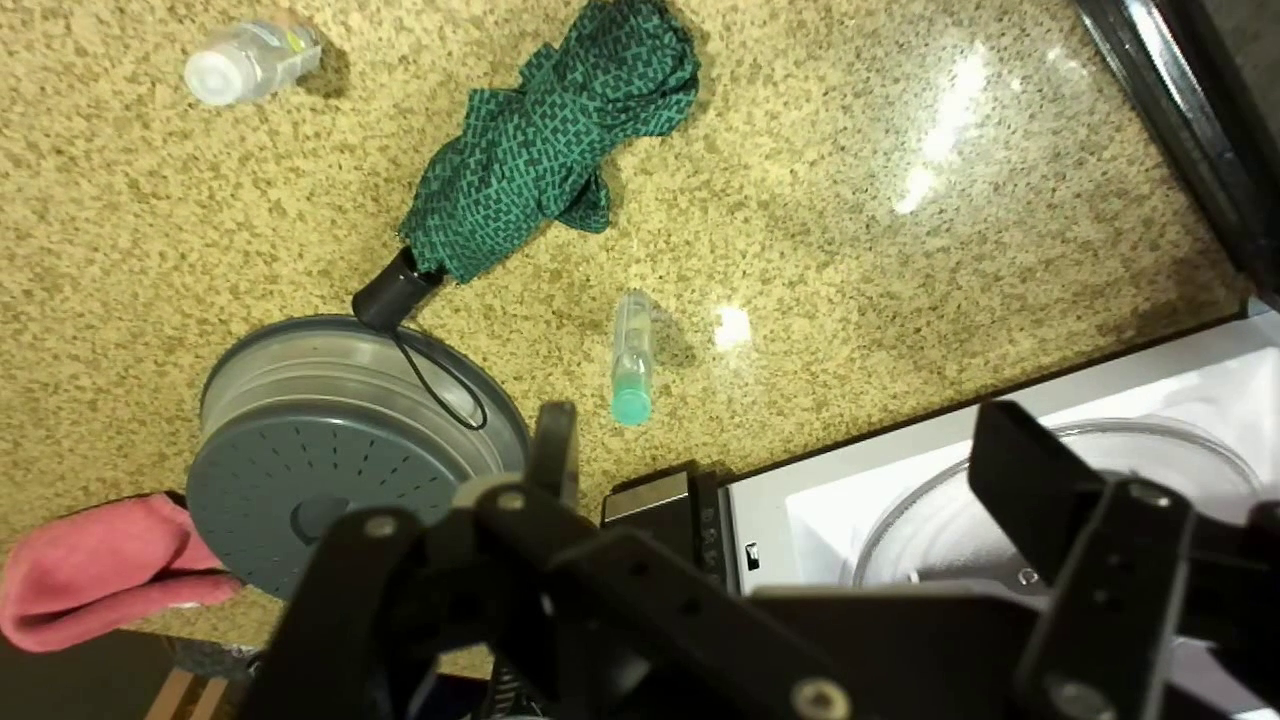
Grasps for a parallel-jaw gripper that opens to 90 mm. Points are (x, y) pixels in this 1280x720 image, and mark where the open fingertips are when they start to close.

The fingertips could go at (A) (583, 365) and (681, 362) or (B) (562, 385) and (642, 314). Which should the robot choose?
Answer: A

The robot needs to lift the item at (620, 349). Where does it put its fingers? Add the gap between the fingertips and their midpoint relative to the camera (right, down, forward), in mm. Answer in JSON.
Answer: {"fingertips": [[596, 373], [668, 377]], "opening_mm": 45, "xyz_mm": [-7, 8, 450]}

